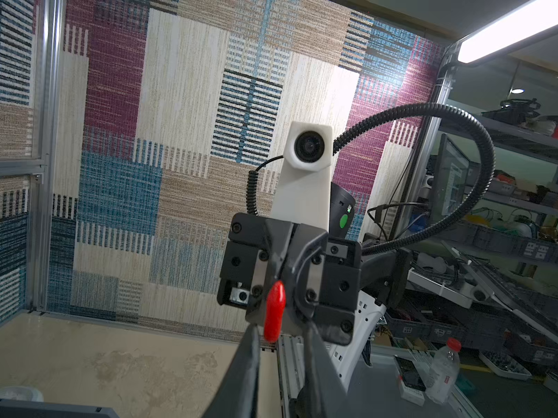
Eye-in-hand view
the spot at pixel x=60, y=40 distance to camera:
57.4 cm
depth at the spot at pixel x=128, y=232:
67.9 cm
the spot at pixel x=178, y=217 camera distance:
67.7 cm
